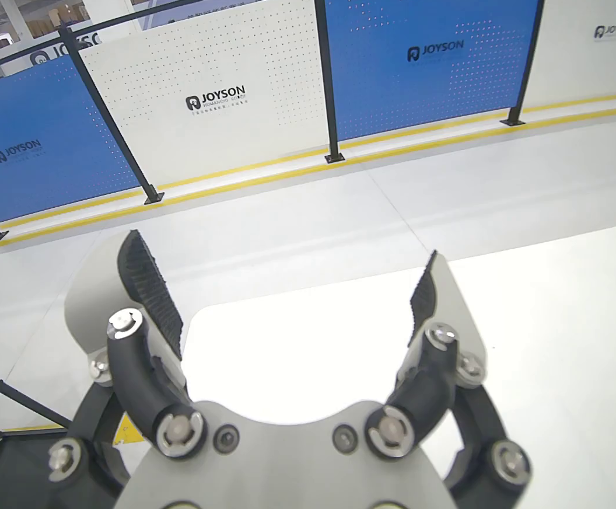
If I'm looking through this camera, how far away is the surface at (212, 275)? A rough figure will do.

145cm

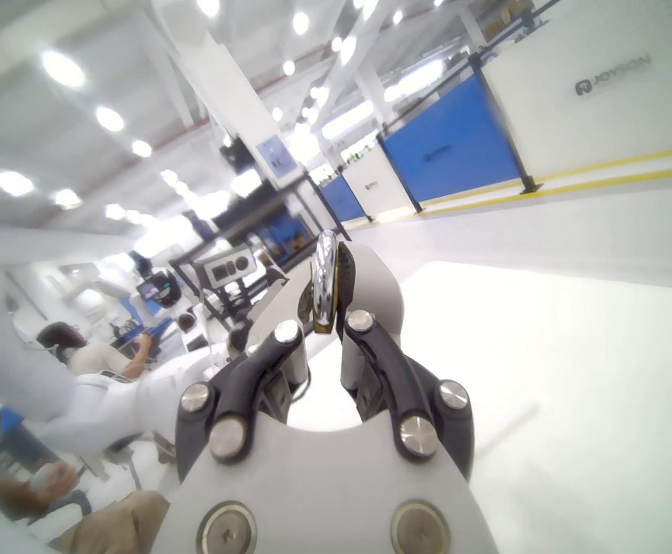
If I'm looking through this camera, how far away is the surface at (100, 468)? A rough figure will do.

109cm

